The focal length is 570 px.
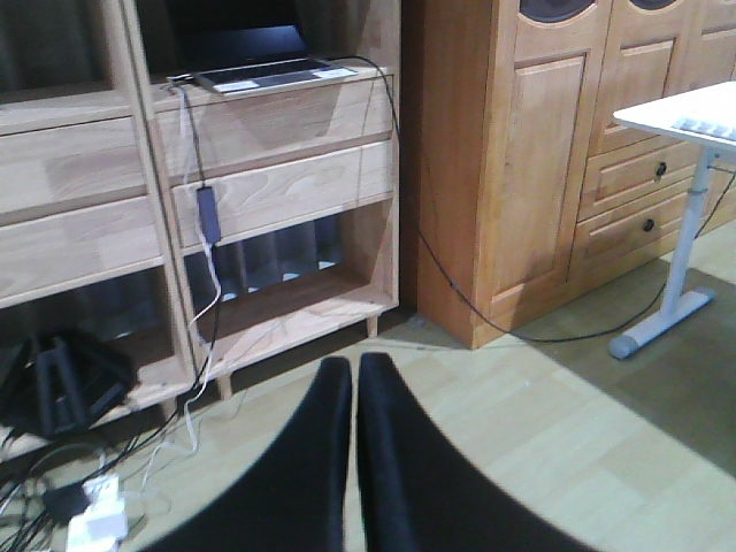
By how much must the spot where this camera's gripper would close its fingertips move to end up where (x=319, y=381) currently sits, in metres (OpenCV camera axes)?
(-0.007, -0.007, -0.017)

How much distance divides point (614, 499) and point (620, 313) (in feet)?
2.344

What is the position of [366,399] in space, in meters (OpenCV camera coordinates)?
(0.002, 0.025, 0.097)

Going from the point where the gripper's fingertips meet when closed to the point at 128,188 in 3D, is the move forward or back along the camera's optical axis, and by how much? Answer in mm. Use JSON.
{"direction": "forward", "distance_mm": 964}

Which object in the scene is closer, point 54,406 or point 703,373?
point 54,406

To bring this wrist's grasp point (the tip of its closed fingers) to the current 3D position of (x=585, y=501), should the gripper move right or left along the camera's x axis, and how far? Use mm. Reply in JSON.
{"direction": "right", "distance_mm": 462}

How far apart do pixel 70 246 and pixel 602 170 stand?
53.88 inches

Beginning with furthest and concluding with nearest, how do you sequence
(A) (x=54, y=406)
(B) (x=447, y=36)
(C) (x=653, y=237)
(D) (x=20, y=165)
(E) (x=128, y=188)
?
(C) (x=653, y=237), (B) (x=447, y=36), (A) (x=54, y=406), (E) (x=128, y=188), (D) (x=20, y=165)

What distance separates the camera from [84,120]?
100.0 centimetres

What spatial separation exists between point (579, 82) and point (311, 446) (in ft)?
4.974

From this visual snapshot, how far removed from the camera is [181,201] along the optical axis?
114.7 centimetres

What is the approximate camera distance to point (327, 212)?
1354 mm

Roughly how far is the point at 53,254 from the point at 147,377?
41.8 cm

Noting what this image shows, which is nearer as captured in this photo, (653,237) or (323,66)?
(323,66)

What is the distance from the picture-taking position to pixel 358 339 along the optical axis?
1.648m

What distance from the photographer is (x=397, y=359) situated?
157.0 centimetres

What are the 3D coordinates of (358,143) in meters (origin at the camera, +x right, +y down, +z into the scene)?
(0.005, -0.256, 1.334)

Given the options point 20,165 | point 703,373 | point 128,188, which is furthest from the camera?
point 703,373

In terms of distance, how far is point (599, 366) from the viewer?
1525mm

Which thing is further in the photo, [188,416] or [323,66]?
[188,416]

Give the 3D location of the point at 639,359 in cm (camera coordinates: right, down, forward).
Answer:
(76.3, 28.9, 154.5)

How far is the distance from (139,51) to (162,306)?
61.3cm

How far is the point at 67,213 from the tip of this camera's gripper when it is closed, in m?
1.068

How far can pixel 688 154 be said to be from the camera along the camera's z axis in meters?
1.881

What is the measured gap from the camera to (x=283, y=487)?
7.2 centimetres

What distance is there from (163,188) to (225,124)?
175 millimetres

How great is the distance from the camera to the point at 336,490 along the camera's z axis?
0.233 feet
